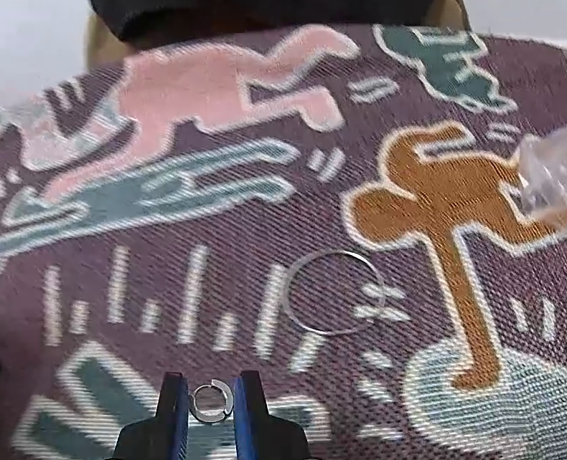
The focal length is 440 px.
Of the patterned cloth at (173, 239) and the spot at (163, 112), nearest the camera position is the patterned cloth at (173, 239).
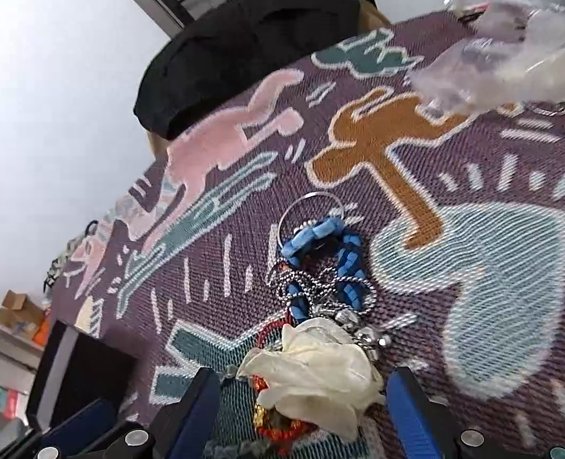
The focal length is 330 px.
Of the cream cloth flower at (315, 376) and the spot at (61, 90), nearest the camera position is the cream cloth flower at (315, 376).
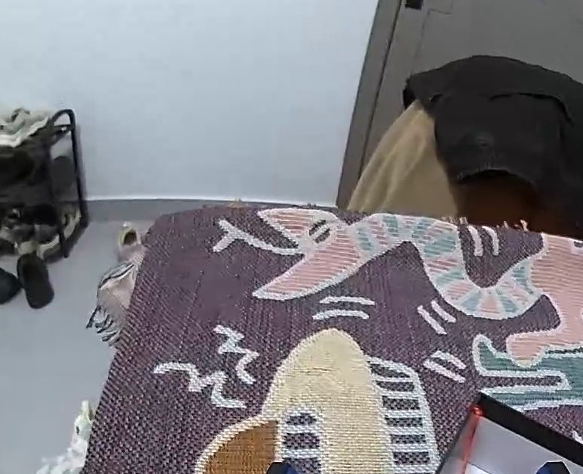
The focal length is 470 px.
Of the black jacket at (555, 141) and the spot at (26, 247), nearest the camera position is the black jacket at (555, 141).
